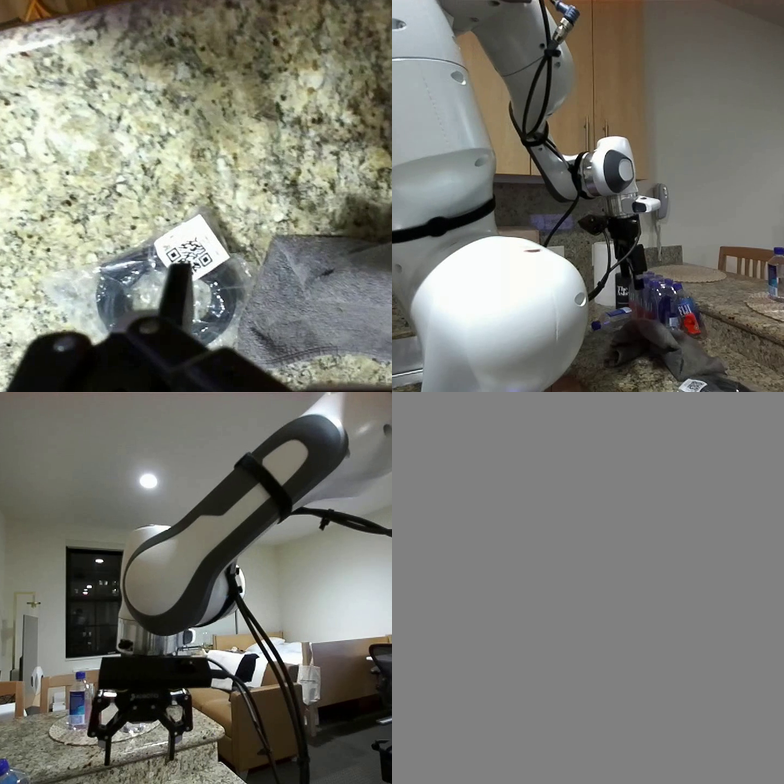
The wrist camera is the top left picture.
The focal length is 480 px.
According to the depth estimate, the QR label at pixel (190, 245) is 0.417 metres from the camera.
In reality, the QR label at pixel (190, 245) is 0.049 metres wide.
